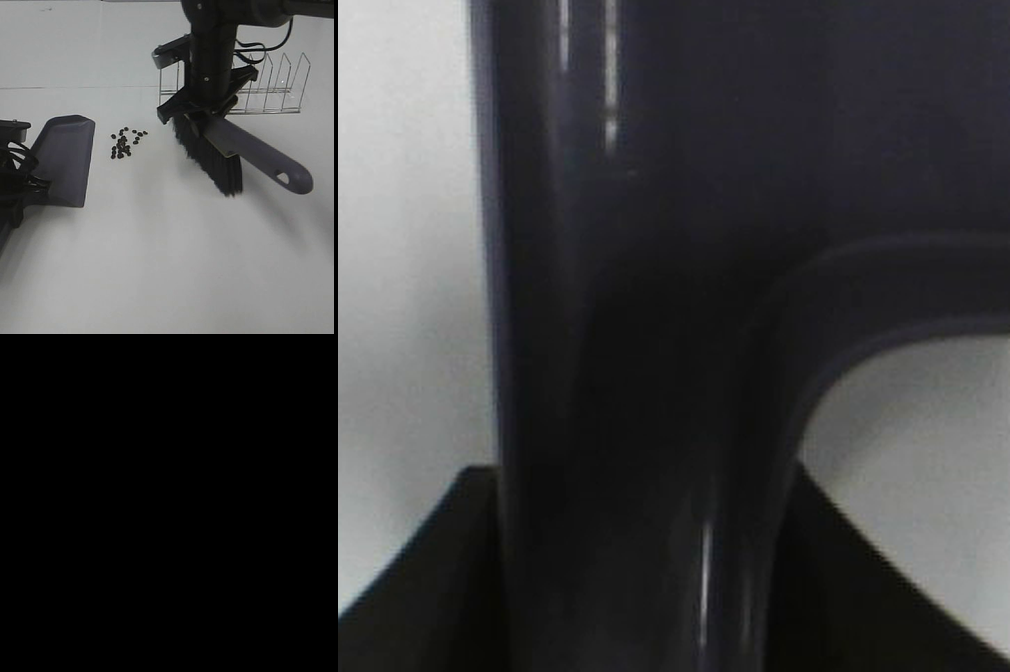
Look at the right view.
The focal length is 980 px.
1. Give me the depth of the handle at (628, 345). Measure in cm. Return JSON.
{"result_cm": 12.6}
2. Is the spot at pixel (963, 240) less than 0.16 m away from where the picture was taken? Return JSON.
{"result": true}
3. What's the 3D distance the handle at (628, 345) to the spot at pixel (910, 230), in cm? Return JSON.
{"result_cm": 3.8}
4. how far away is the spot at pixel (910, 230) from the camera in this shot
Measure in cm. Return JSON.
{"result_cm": 12.4}
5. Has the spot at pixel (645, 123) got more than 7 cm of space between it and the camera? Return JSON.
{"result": true}
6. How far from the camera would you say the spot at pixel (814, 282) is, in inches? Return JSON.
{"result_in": 4.9}
